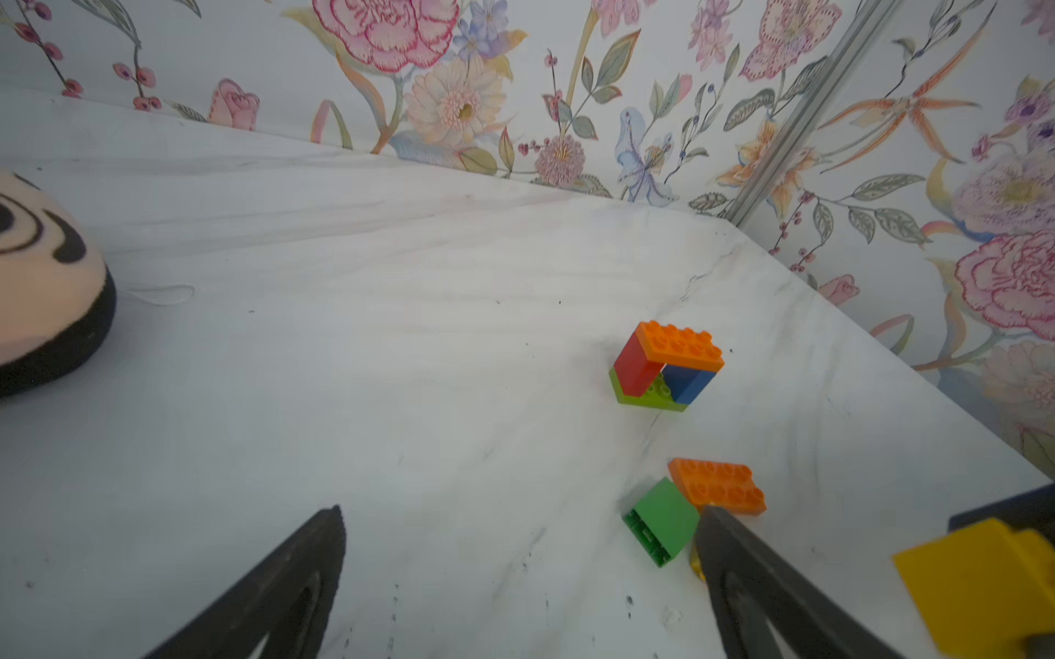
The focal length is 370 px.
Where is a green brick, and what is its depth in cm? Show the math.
Location: (661, 520)
Opposite edges: (641, 543), (687, 501)
Size in the image = sqrt((687 - 641)^2 + (543 - 501)^2) = 62 px
Real size: about 3.8 cm
Distance from the camera = focal length * real size / size in the image = 370 * 3.8 / 62 = 22.7 cm
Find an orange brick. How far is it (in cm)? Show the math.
Location: (672, 346)
Opposite edges: (638, 338), (721, 353)
Size in the image = sqrt((721 - 638)^2 + (353 - 338)^2) = 84 px
Real size: about 6.4 cm
Distance from the camera = focal length * real size / size in the image = 370 * 6.4 / 84 = 28.2 cm
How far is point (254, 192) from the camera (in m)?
0.348
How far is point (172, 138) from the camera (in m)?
0.368
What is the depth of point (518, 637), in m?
0.170
